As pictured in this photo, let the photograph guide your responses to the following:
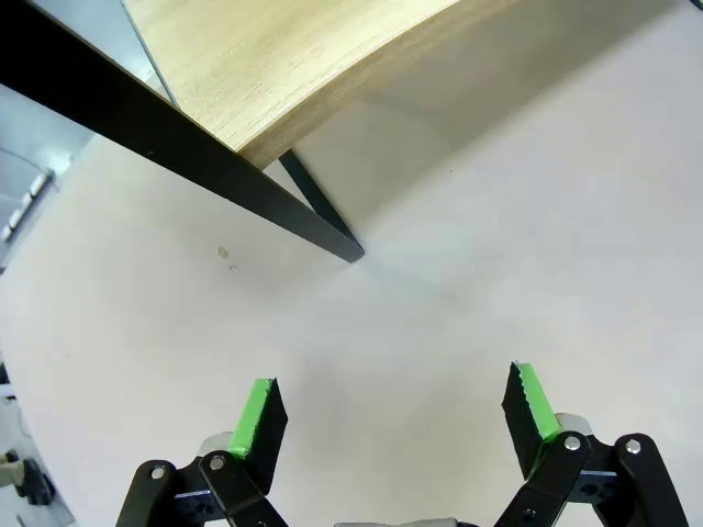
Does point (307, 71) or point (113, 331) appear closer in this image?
point (307, 71)

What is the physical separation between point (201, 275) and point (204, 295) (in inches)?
0.59

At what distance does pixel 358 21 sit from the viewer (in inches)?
3.35

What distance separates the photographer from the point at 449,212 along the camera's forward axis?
0.776 feet

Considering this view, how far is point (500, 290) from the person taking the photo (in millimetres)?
226

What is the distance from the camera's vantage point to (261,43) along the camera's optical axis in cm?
9.0

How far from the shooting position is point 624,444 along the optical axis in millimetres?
79

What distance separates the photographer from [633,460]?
0.240 ft

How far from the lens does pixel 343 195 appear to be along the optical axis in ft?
0.822

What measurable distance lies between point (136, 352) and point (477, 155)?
28.3cm

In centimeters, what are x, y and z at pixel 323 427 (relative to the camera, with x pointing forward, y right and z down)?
(23.9, -1.9, 10.0)

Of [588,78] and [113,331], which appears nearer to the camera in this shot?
[588,78]

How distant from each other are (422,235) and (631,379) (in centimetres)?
16.6

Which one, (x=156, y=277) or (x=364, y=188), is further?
(x=156, y=277)

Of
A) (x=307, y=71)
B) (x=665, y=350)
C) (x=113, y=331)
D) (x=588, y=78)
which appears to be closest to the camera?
(x=307, y=71)

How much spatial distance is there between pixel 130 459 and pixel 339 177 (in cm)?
27.8

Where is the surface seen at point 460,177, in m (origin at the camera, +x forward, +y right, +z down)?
(0.237, 0.067, -0.058)

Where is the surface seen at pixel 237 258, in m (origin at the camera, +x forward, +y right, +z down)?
(0.261, -0.078, -0.008)

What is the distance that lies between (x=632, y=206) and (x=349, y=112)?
0.200 m

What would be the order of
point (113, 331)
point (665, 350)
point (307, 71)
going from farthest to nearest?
point (113, 331), point (665, 350), point (307, 71)

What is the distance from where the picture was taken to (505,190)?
0.231 metres

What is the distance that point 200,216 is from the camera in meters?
0.270

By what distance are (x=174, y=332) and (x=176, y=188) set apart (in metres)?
0.107
